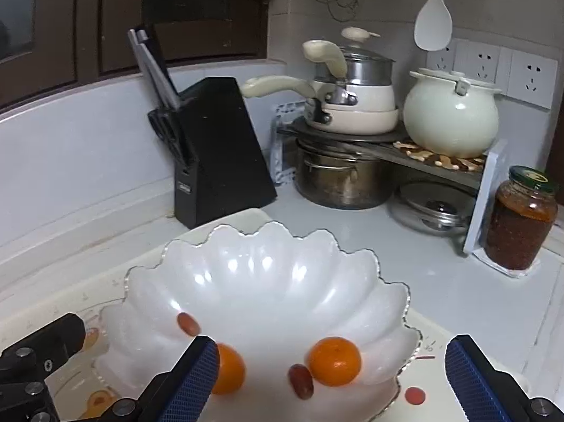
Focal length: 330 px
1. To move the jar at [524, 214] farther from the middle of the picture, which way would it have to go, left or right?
right
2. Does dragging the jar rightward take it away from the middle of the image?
yes
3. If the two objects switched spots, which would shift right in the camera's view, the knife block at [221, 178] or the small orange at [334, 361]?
the knife block
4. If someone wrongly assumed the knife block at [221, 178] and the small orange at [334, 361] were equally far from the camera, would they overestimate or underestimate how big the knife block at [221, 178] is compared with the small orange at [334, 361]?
underestimate
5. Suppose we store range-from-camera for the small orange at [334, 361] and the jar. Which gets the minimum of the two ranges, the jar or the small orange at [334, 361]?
the small orange
